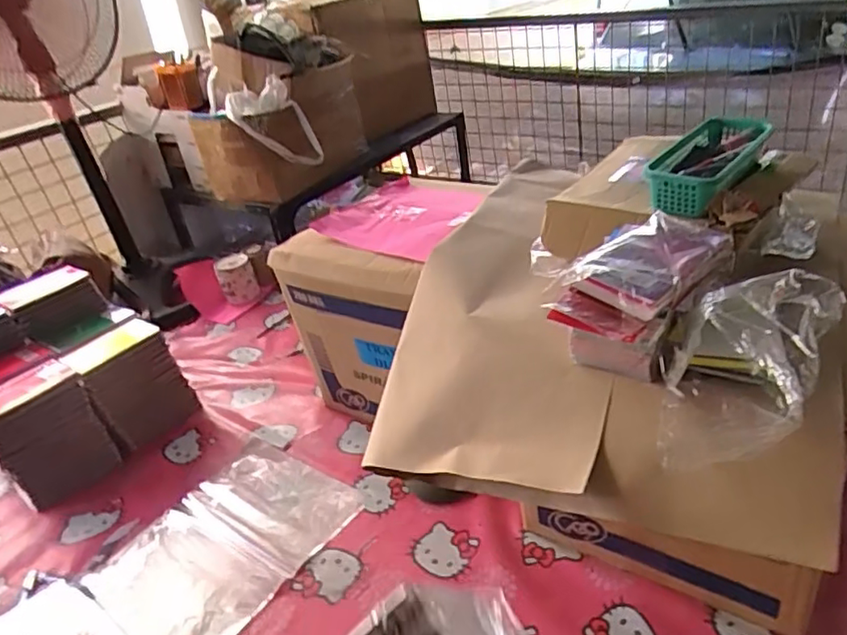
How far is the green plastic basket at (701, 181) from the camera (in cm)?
74.7
